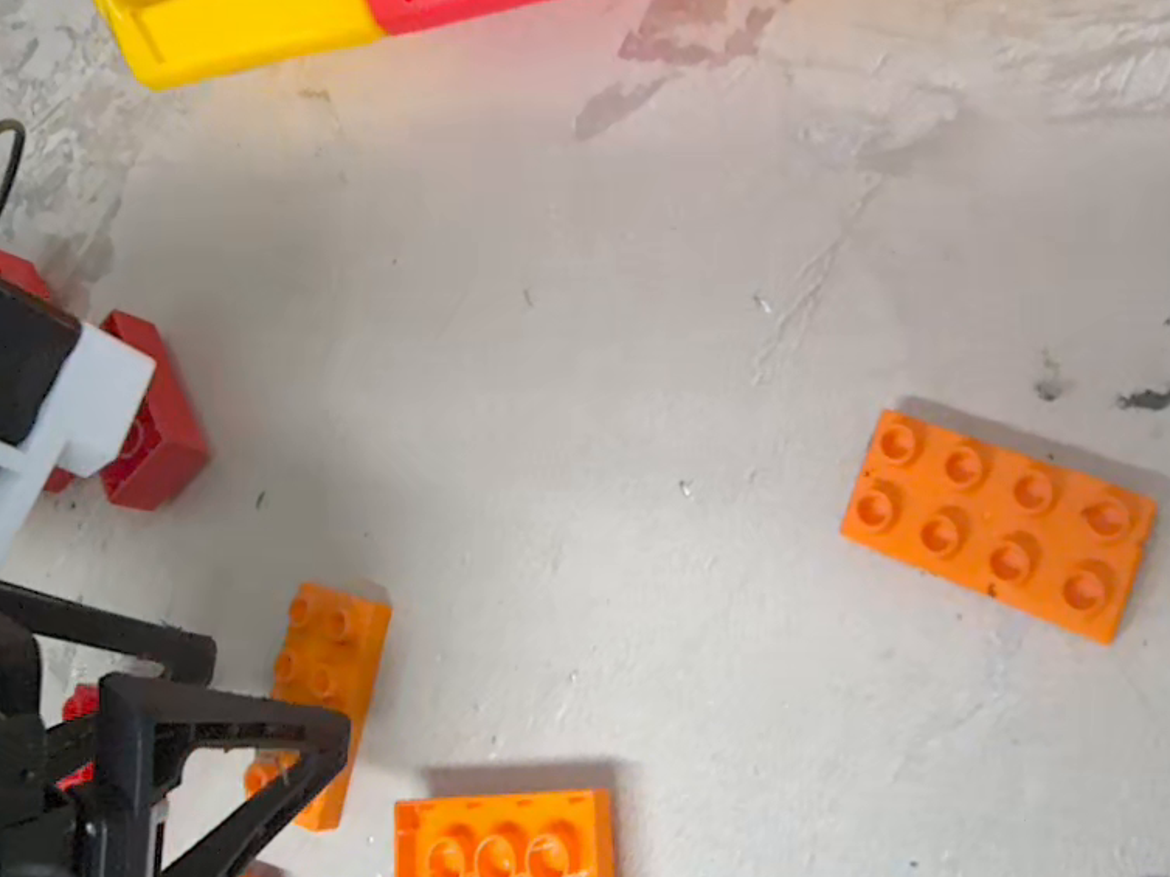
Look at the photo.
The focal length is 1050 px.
**Question:** To be centred horizontally in the shot, must the orange lego @ <987, 517> move to the right or to the left?
**Answer:** left

**Question:** Check this for me: is the orange lego @ <987, 517> narrower than 6 cm? (Y/N)
**Answer:** Y

